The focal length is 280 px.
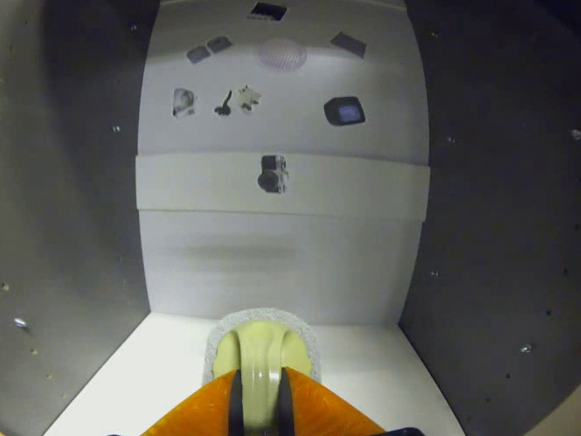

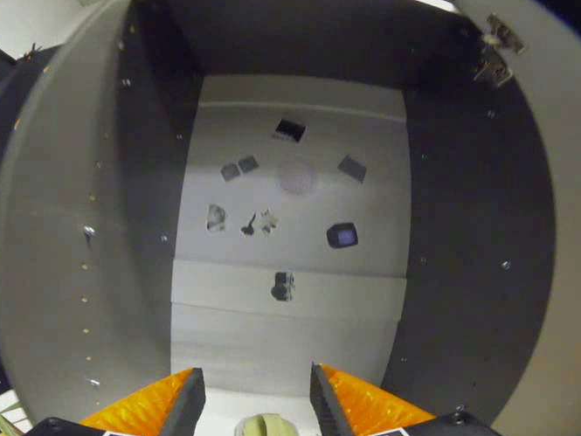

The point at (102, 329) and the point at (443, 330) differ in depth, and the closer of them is the point at (102, 329).
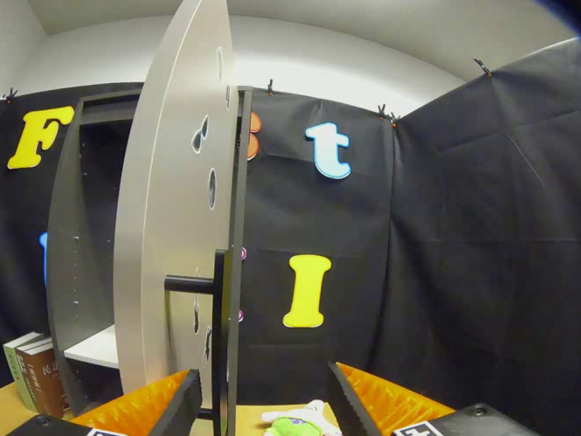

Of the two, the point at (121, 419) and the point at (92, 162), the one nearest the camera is the point at (121, 419).
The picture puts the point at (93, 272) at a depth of 55.6 centimetres.
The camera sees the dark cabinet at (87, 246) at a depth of 53.9 centimetres.
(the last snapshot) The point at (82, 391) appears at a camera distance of 37.8 centimetres.
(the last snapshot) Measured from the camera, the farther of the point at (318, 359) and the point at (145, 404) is the point at (318, 359).
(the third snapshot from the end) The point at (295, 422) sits 7.9 centimetres from the camera.
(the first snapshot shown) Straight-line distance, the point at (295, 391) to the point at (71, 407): 24.2 centimetres.
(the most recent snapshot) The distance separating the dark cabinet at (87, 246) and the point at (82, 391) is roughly 40.8 centimetres.
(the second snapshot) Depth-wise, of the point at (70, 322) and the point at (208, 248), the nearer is the point at (70, 322).
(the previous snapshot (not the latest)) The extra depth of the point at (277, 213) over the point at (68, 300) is 25.8 centimetres.
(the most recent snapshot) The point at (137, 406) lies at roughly 7.0 centimetres from the camera.
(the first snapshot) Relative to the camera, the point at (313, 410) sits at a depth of 8.7 centimetres.
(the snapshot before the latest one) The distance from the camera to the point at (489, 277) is 22.7 centimetres.
